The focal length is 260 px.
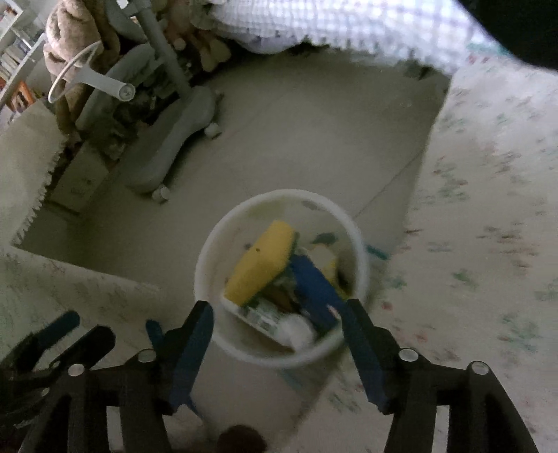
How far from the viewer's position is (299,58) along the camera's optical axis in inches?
37.95

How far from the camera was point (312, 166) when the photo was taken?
0.684m

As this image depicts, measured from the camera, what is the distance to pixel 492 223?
0.544 feet

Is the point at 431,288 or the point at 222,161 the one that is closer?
the point at 431,288

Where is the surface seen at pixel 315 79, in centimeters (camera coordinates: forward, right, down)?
(84.5, 13.0, -58.6)

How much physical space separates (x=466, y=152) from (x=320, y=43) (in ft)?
1.954

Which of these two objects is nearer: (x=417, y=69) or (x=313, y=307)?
(x=313, y=307)

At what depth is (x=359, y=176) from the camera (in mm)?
613

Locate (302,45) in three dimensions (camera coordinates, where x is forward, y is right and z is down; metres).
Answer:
(0.961, 0.100, -0.881)

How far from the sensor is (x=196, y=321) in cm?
8.0

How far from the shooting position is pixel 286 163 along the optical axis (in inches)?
28.39

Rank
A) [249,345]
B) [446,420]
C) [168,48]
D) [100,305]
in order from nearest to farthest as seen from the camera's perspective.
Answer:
[446,420], [249,345], [100,305], [168,48]

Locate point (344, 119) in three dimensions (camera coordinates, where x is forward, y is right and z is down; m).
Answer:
(0.709, 0.193, -0.349)

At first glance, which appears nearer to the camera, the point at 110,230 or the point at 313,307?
the point at 313,307

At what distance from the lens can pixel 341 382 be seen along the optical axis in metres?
0.178

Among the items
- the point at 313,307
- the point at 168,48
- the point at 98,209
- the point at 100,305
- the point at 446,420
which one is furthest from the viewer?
the point at 98,209

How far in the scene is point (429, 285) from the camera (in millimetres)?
178

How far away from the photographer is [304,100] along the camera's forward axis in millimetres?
814

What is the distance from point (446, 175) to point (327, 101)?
681 mm

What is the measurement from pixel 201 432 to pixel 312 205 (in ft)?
1.781

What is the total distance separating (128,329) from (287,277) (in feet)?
1.584

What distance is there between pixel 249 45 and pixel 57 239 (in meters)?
1.465

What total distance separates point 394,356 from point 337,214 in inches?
7.75
